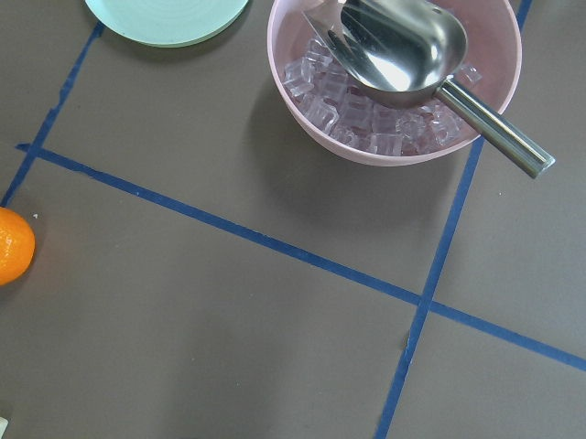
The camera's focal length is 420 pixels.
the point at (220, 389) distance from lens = 38 cm
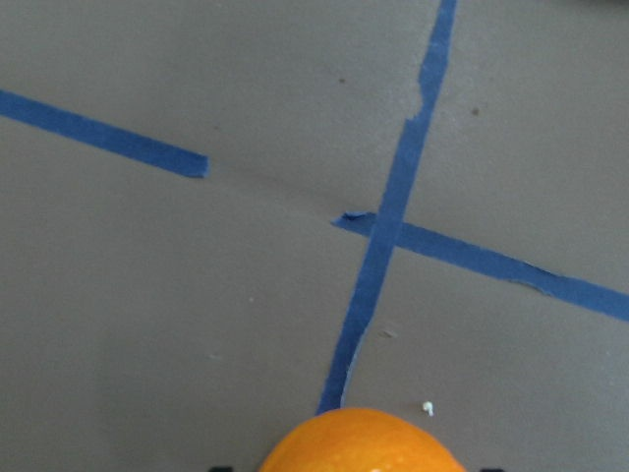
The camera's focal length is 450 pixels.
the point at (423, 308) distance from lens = 17 cm
